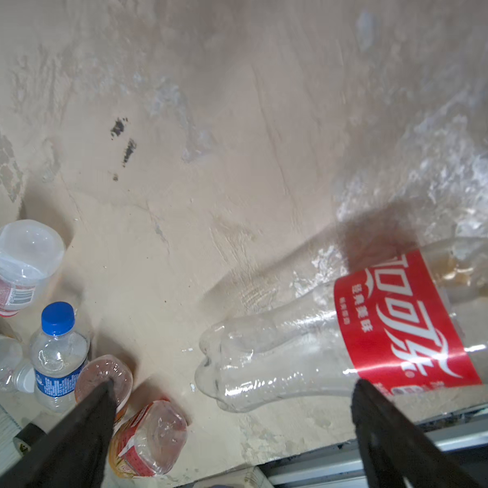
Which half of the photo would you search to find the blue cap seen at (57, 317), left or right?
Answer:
Left
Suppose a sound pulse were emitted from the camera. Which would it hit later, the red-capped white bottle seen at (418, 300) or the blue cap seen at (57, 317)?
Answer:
The blue cap
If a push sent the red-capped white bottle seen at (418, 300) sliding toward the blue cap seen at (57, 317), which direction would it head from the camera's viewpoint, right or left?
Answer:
Left
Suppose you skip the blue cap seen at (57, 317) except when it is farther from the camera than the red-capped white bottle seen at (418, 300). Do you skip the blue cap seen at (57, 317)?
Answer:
No
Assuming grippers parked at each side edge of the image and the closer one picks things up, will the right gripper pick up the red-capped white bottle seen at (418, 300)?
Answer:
Yes
